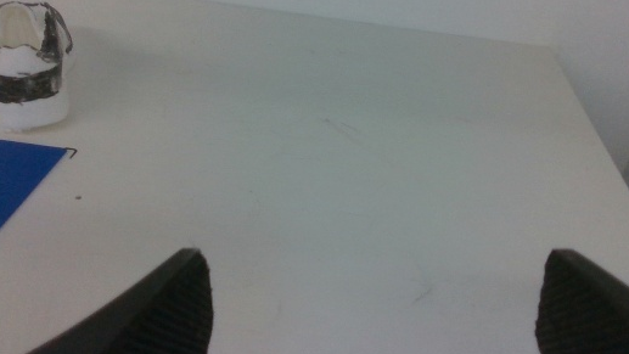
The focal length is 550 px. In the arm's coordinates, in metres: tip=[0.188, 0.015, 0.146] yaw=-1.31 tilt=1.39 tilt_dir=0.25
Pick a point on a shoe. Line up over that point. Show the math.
Shoe: pixel (24, 51)
Where the gripper would land: below the image
Error right in the image: about -0.216 m
Error up in the image: about 0.253 m
Image right, in the arm's axes = (cos(yaw), sin(yaw)) = (cos(-1.31), sin(-1.31)) = (0.258, -0.966)
Image up, in the arm's axes = (-sin(yaw), cos(yaw)) = (0.966, 0.258)
Move = error right * image right + error up * image up = -0.216 * (0.258, -0.966) + 0.253 * (0.966, 0.258) = (0.189, 0.274) m
Target = tip + move = (0.188, 0.015) + (0.189, 0.274) = (0.377, 0.289) m
Distance to move = sqrt(0.189^2 + 0.274^2) = 0.333 m
Lined up before moving (within 0.02 m)? 0.333 >= 0.02, so no
